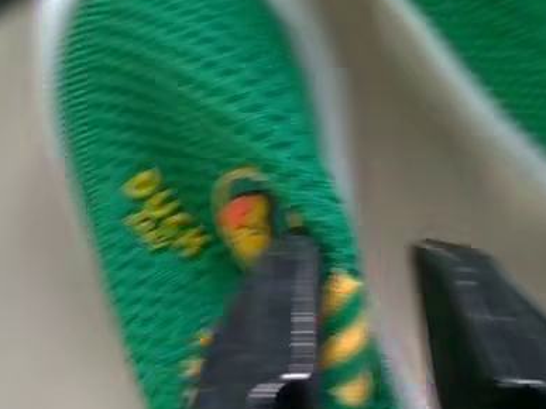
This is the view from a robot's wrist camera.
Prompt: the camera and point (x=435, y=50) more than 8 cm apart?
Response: Yes

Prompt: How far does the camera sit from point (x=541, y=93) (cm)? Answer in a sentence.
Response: The distance from the camera to point (x=541, y=93) is 10.9 cm.

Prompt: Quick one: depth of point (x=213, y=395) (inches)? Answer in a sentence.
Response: The camera sees point (x=213, y=395) at a depth of 2.6 in.

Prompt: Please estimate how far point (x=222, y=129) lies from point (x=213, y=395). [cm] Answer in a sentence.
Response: The segment joining point (x=222, y=129) and point (x=213, y=395) has a length of 5.8 cm.

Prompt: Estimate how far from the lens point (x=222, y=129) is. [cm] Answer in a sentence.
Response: Point (x=222, y=129) lies at roughly 11.0 cm from the camera.

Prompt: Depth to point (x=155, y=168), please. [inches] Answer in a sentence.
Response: From the lens, point (x=155, y=168) is about 4.9 in away.

